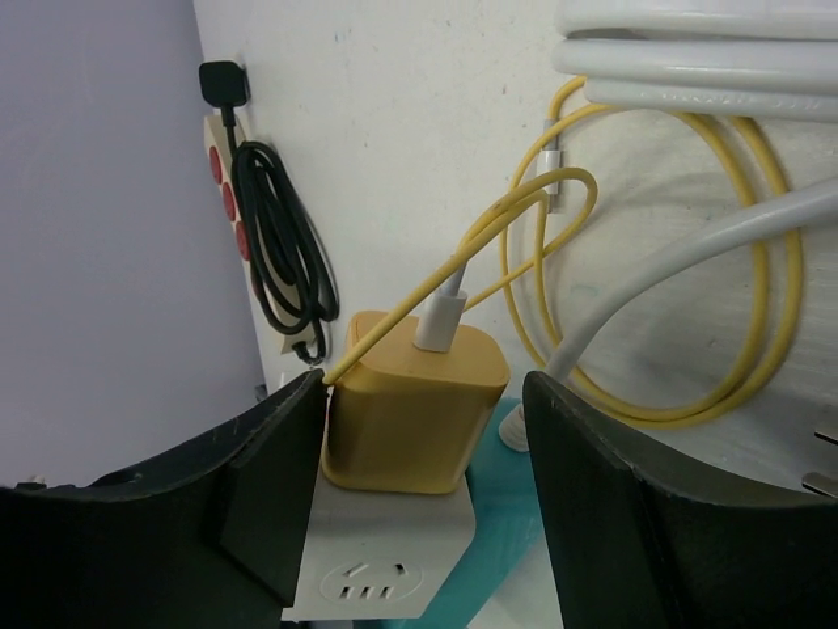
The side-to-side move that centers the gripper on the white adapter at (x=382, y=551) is 12 millimeters to the left.
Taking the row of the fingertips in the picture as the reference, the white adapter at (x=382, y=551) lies below it.
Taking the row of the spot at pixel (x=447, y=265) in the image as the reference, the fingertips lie below it.
